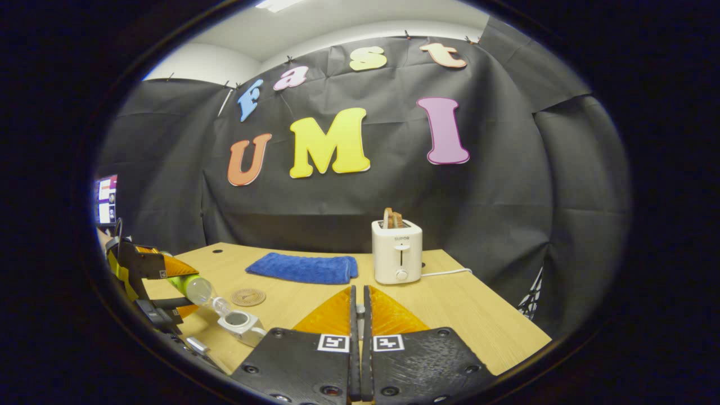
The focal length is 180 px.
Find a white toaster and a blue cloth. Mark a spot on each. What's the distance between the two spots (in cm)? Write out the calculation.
White toaster: at (398, 241), depth ~ 40.3 cm
Blue cloth: at (318, 270), depth ~ 50.1 cm
Gap across the image ~ 24.8 cm
Depth gap = 50.1 - 40.3 = 9.8 cm
Distance = sqrt(gap across the image**2 + depth gap**2) = sqrt(24.8**2 + 9.8**2) = 26.7 cm
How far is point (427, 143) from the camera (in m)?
0.557
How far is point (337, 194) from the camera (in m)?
0.665
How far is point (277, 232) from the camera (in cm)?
72.2
